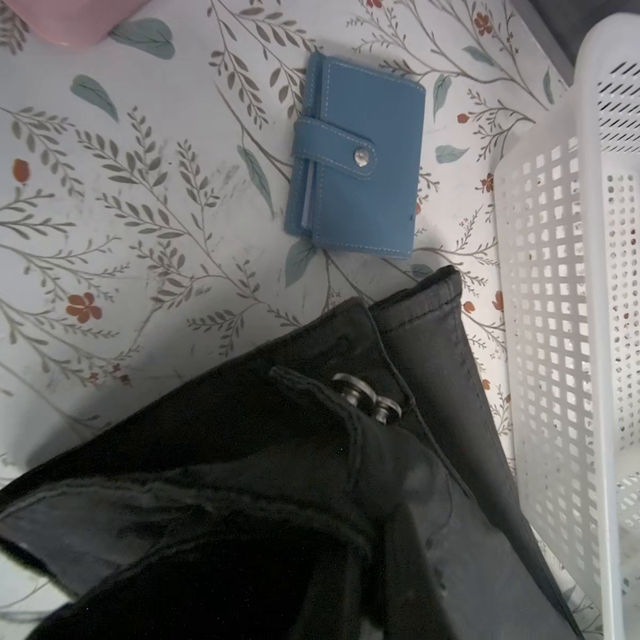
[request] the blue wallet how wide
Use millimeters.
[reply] 80
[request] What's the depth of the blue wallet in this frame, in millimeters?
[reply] 215
